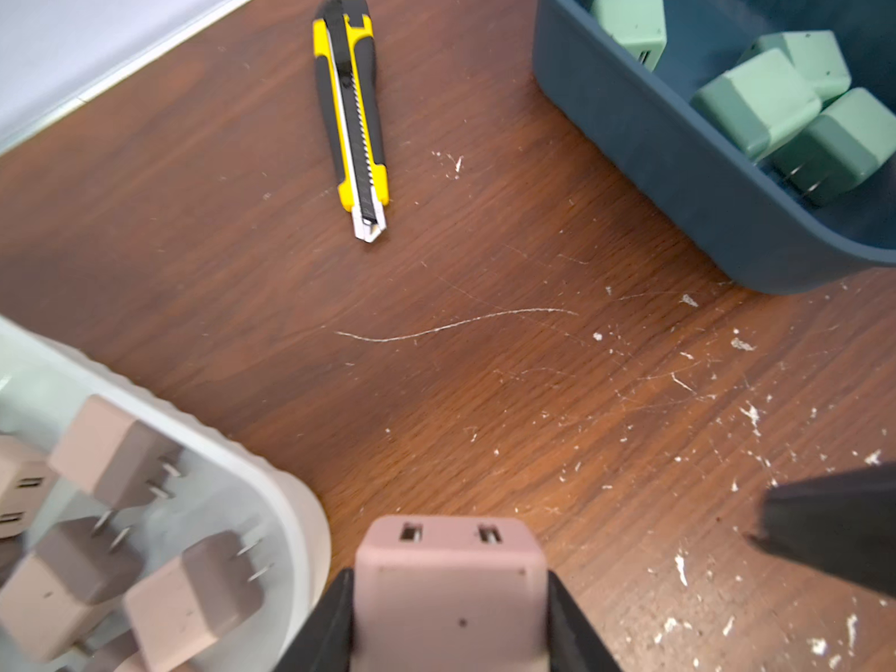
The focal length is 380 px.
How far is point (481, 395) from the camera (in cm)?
21.6
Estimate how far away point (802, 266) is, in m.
0.179
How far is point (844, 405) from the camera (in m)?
0.210
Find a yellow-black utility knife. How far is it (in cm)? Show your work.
Position in the image: (344, 48)
Edges: (323, 120), (379, 115)
Apparent size = sqrt((379 - 323)**2 + (120 - 115)**2) = 56 px
Physical size ~ 3.5 cm
Distance from the camera = focal length * physical size / apparent size = 380 * 3.5 / 56 = 23.8 cm
